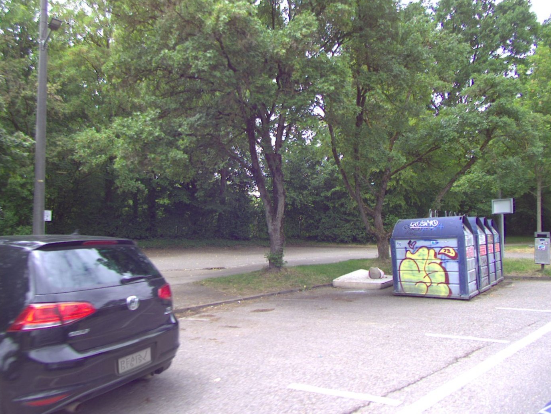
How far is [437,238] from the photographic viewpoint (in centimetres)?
869

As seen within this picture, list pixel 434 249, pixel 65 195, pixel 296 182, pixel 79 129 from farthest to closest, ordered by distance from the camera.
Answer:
pixel 296 182, pixel 65 195, pixel 79 129, pixel 434 249

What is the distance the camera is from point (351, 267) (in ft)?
42.3

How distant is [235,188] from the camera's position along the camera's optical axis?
28.9m

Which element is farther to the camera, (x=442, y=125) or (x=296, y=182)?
(x=296, y=182)

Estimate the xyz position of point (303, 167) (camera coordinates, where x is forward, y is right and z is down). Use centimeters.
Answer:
(2888, 193, -270)

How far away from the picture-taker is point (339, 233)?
27554 millimetres

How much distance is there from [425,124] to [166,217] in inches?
710

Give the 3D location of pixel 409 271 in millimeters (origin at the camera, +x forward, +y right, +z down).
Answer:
(9004, 2906, 1348)

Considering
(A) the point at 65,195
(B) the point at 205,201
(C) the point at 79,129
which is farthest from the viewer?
(B) the point at 205,201

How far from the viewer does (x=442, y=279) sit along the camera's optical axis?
28.2ft

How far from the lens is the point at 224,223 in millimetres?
26745

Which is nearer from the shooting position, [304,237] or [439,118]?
[439,118]

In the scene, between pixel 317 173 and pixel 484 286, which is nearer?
pixel 484 286

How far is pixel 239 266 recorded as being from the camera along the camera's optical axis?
14.8 metres

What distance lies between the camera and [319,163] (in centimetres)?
3199

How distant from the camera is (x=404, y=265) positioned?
9.11 m

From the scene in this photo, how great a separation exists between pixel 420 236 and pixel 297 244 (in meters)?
19.9

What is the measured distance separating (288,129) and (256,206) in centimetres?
2339

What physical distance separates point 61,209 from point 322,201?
17416mm

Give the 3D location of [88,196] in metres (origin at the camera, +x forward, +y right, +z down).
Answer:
(26.60, -13.10, -0.73)

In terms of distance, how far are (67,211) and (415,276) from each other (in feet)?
71.0

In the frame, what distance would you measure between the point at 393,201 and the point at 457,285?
17885 mm
